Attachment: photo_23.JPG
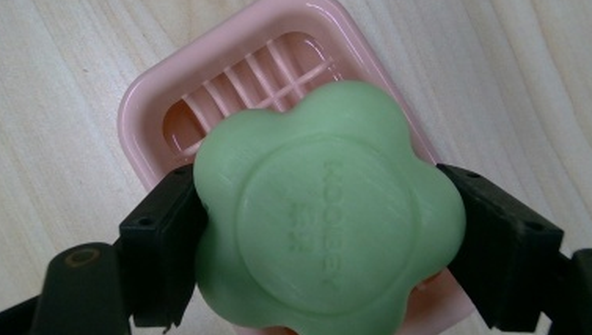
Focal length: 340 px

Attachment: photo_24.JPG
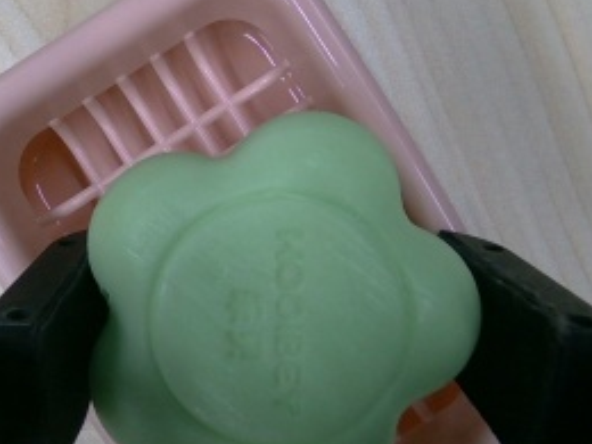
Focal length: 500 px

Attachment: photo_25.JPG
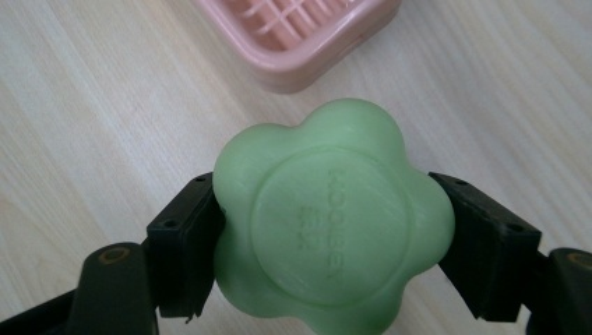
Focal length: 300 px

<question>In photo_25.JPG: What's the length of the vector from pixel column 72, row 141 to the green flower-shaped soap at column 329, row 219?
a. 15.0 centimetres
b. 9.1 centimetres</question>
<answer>a</answer>
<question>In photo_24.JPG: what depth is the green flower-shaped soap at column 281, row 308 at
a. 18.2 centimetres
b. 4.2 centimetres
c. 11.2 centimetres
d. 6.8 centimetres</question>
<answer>d</answer>
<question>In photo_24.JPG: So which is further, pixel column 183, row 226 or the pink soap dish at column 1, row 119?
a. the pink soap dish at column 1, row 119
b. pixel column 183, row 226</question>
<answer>a</answer>
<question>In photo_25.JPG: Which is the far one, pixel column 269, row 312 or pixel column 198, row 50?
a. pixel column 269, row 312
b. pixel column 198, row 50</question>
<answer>b</answer>
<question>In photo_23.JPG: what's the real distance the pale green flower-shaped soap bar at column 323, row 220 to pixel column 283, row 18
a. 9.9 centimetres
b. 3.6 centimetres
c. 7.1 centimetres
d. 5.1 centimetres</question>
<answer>c</answer>
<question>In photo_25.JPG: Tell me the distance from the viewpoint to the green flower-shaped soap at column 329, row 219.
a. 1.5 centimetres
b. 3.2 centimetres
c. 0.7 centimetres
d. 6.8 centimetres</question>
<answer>d</answer>
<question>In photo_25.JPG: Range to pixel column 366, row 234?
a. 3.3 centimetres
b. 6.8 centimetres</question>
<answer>b</answer>
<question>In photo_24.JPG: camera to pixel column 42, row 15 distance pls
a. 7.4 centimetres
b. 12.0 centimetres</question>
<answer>b</answer>
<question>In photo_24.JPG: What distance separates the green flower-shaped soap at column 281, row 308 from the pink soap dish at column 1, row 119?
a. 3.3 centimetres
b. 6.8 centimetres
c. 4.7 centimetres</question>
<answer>b</answer>
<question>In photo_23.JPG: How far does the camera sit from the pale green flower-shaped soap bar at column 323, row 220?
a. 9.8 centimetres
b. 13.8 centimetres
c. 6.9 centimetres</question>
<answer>c</answer>
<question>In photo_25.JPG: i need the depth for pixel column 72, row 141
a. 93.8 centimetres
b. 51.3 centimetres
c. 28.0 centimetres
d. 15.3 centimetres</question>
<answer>d</answer>
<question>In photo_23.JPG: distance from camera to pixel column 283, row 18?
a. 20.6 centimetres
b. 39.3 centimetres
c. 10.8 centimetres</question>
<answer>c</answer>
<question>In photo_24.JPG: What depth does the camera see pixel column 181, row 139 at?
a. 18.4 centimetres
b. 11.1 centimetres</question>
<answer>b</answer>
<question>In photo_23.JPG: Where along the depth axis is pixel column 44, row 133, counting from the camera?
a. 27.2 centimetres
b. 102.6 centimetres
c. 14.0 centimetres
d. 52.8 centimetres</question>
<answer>c</answer>
